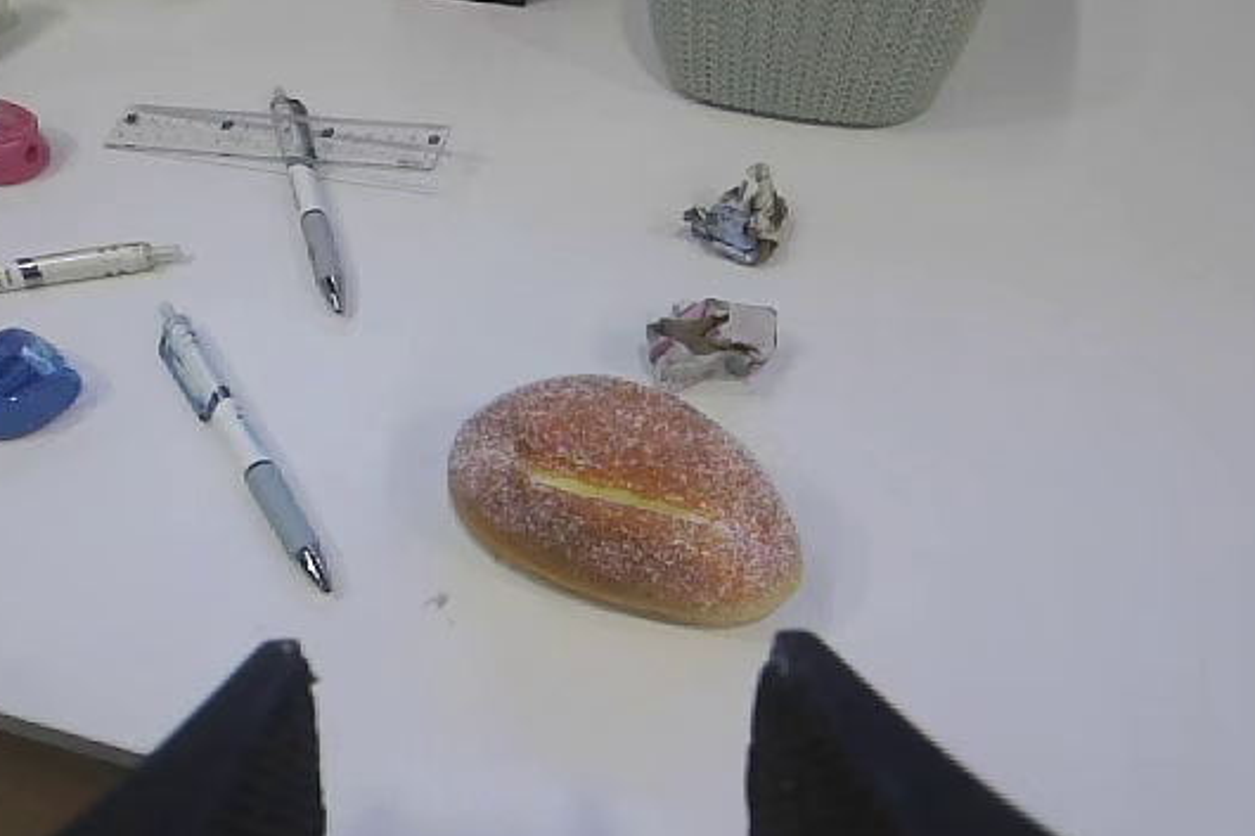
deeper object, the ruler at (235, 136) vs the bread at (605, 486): The ruler.
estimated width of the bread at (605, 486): 6.5 cm.
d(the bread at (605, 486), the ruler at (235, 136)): 28.6 cm.
